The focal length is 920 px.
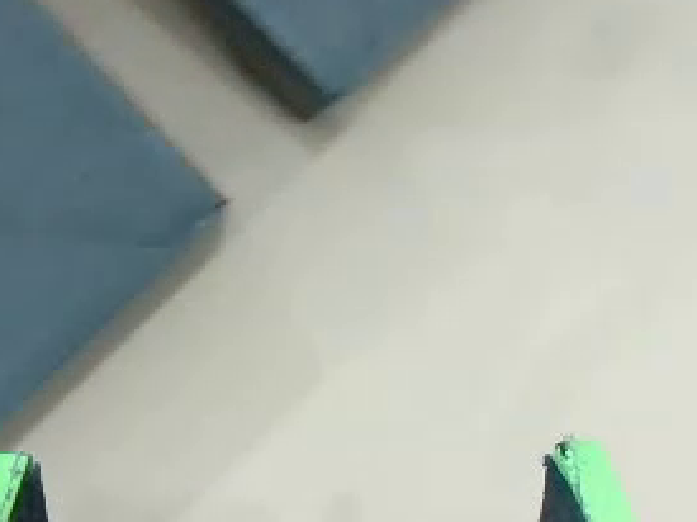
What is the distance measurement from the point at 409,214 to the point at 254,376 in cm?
9.1

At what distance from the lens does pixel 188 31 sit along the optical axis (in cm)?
38.6

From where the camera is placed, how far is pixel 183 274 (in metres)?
0.375

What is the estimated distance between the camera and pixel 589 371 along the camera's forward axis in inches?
14.45

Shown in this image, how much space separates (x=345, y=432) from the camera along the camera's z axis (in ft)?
1.201

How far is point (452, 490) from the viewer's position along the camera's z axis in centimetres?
36.2

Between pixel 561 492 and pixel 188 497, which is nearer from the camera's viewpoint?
pixel 561 492

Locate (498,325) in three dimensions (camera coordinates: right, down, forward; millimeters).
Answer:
(61, 26, 370)

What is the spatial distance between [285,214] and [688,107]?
0.595 ft

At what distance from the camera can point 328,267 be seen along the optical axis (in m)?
0.374

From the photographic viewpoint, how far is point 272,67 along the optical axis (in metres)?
0.350

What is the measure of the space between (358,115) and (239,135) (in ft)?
0.167

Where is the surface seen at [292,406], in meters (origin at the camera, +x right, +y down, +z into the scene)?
(-0.022, 0.059, 0.368)

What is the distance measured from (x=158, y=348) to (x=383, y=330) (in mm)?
93

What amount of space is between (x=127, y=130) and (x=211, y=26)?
3.72 inches

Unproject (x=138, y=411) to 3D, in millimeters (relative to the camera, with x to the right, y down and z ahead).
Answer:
(-86, 63, 368)

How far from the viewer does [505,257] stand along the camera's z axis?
0.373 metres

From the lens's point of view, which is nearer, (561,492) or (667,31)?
(561,492)

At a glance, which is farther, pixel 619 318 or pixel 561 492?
pixel 619 318

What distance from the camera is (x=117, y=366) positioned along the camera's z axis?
14.59 inches

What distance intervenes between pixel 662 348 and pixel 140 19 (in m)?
0.266
